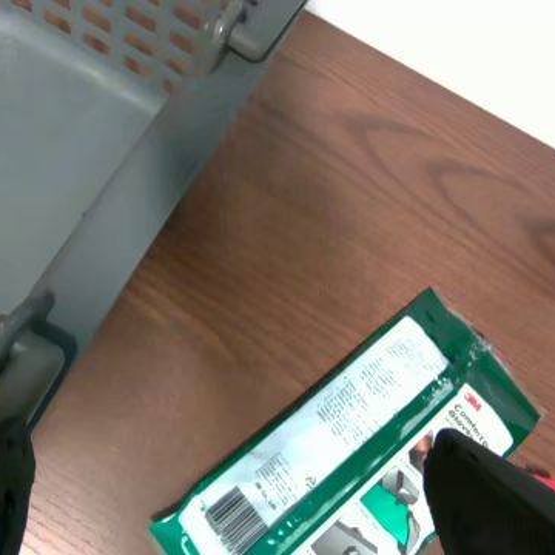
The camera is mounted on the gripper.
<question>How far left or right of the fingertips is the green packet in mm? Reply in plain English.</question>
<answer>Measured sideways from the fingers, the position of the green packet is 67 mm to the right.</answer>
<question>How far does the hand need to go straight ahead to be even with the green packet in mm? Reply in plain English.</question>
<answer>In the gripper's forward direction, the gap from the tips to the green packet measures 182 mm.</answer>
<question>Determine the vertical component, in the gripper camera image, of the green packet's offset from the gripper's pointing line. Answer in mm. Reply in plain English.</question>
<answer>For the arm to point straight at the green packet, its up/down shift in the gripper's own frame is 222 mm down.</answer>
